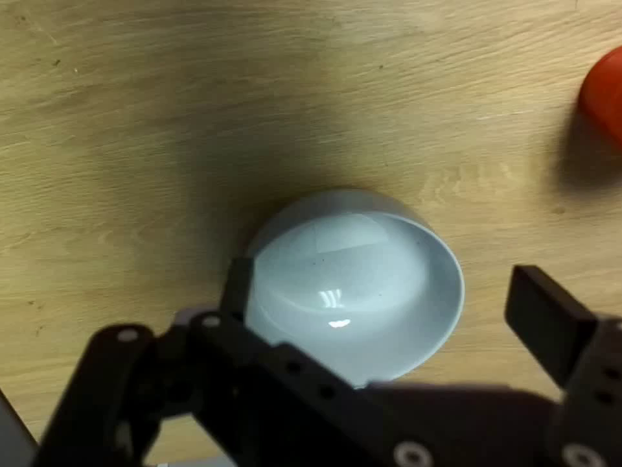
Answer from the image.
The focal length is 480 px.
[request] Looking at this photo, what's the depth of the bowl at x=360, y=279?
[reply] The distance from the camera to the bowl at x=360, y=279 is 0.423 m.
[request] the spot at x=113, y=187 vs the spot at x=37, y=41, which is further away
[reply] As for the spot at x=113, y=187 and the spot at x=37, y=41, the farther away is the spot at x=113, y=187.
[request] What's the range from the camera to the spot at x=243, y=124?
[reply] The camera is separated from the spot at x=243, y=124 by 0.343 m.
